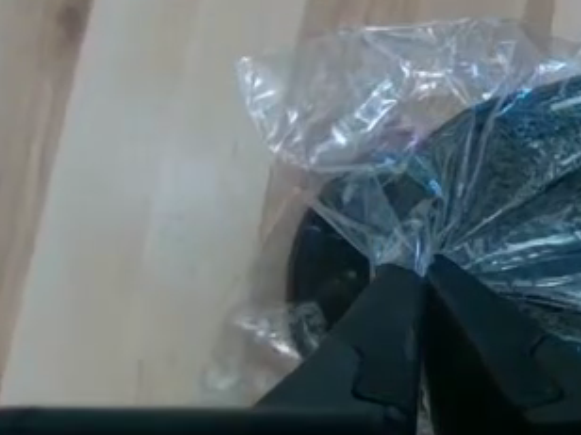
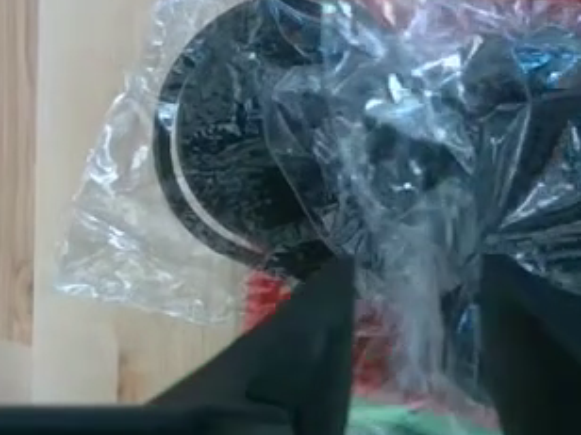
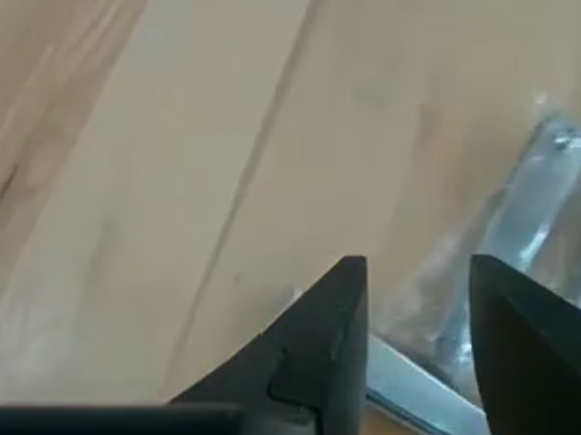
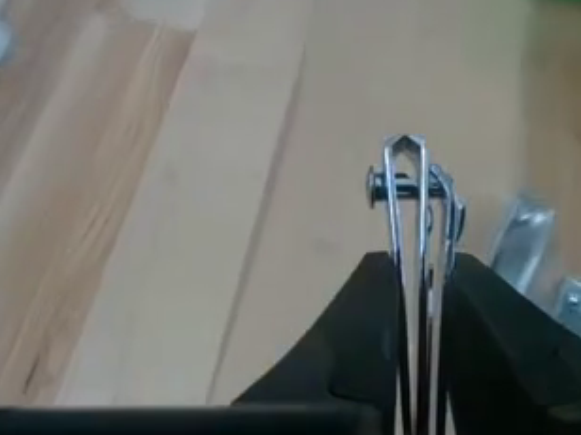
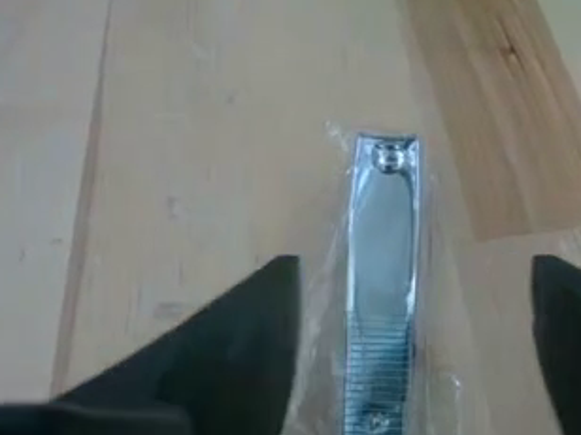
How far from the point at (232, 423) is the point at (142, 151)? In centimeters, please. Approx. 11.2 cm.
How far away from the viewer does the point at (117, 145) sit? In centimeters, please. Approx. 17.0 cm.
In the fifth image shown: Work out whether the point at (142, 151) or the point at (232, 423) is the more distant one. The point at (142, 151).
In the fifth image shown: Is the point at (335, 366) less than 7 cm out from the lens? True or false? False.
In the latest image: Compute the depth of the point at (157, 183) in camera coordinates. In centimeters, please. Approx. 16.2 cm.
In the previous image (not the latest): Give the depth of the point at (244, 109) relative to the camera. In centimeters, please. Approx. 23.8 cm.
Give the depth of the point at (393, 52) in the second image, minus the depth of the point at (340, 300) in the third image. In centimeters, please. 4.0 cm.
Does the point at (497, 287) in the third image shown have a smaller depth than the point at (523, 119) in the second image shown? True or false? True.
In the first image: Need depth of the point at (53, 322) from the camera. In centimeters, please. Approx. 25.9 cm.
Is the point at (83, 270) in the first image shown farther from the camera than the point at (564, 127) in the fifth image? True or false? True.
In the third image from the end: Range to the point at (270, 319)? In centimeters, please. Approx. 16.0 cm.
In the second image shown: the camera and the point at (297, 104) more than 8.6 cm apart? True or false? True.
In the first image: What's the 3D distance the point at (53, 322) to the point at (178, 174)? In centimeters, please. Approx. 7.7 cm.
